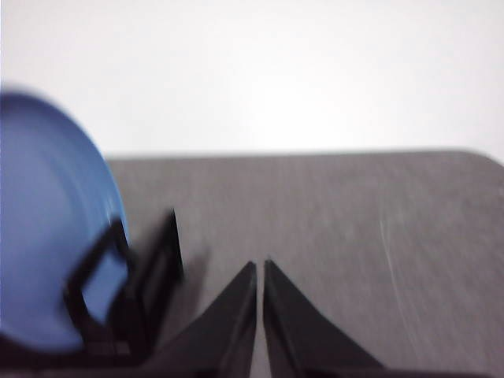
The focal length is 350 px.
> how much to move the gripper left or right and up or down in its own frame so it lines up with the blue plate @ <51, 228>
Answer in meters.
0.180 m to the left, 0.073 m down
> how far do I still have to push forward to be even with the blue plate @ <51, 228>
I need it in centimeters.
17.2 cm
